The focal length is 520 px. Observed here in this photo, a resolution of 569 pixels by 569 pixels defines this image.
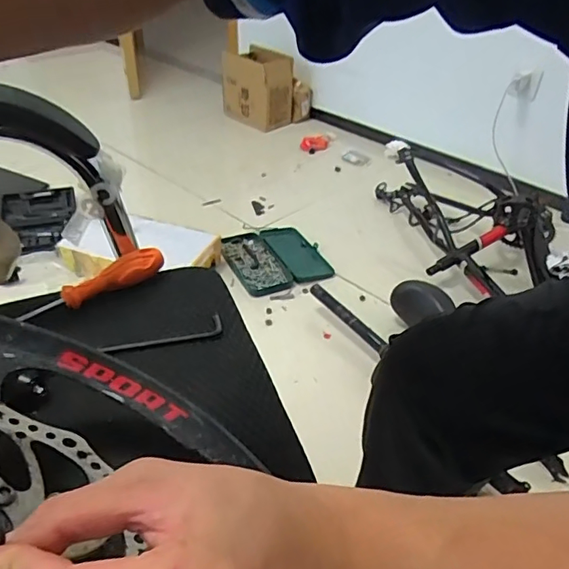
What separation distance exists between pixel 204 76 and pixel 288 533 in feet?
7.222

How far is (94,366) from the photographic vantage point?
37.3 cm

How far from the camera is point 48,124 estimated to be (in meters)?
0.433

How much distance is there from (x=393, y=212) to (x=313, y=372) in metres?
0.702

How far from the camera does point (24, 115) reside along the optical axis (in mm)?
418

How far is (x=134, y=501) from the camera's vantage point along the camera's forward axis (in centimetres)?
17.9

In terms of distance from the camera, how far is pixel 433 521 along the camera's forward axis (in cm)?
20.2

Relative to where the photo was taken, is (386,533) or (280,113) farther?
(280,113)

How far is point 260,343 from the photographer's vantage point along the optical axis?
45.22 inches

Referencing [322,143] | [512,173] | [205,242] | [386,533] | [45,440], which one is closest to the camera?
[386,533]

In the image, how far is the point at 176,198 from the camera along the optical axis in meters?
1.608

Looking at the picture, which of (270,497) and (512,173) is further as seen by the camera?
(512,173)

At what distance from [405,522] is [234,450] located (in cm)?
19.0

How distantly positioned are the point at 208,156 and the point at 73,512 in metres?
1.807

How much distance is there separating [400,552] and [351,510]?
0.023 metres

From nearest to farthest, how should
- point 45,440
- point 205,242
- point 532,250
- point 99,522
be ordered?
point 99,522, point 45,440, point 532,250, point 205,242

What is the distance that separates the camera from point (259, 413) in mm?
416

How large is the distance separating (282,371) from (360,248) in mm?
546

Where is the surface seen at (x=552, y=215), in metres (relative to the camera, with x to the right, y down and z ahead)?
(0.786, -0.199, 1.547)

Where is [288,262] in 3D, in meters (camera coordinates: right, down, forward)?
(0.009, -0.057, 1.379)

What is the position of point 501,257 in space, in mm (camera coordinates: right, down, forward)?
(601, -74, 1458)

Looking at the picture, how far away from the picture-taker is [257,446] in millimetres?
385

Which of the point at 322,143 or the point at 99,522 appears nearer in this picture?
the point at 99,522
